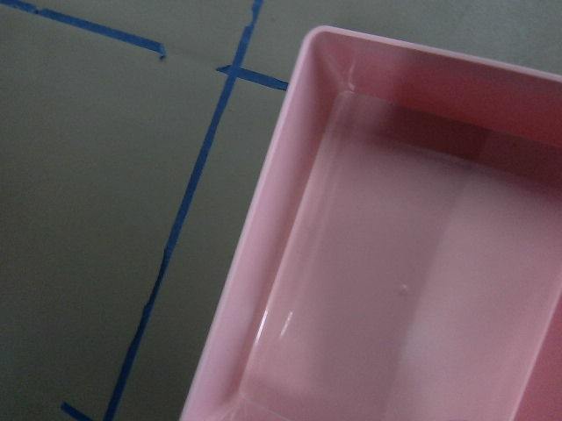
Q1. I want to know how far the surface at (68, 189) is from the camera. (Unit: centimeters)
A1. 45.2

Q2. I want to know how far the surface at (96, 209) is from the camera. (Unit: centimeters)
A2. 44.1

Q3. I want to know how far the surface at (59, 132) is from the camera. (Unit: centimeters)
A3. 45.8

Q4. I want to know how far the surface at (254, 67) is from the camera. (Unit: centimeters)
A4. 39.8

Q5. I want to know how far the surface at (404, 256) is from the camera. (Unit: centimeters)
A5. 35.3

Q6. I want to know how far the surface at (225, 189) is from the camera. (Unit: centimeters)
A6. 40.2

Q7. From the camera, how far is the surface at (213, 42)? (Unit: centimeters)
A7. 41.1

